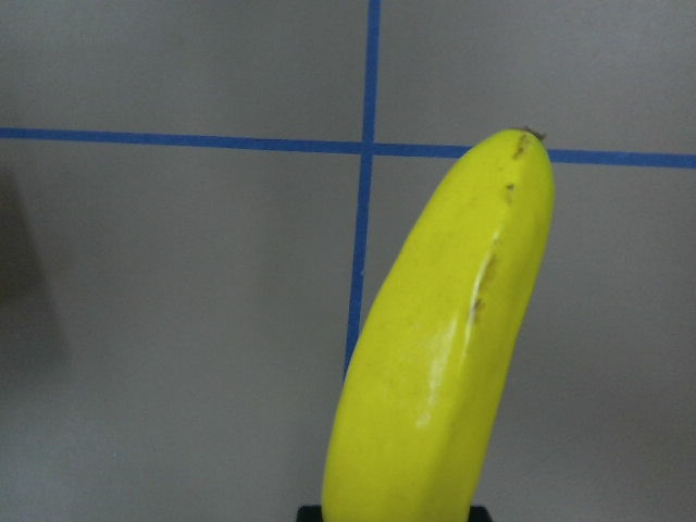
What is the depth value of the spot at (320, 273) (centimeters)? It's roughly 42.6 cm from the lens.
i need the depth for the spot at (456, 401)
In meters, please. Roughly 0.114 m.
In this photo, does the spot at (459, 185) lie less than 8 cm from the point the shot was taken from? No.
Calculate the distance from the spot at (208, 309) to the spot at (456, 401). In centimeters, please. The distance is about 36.9 cm.
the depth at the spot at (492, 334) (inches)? It's 4.7 in away.
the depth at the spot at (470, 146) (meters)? It's 0.396 m away.
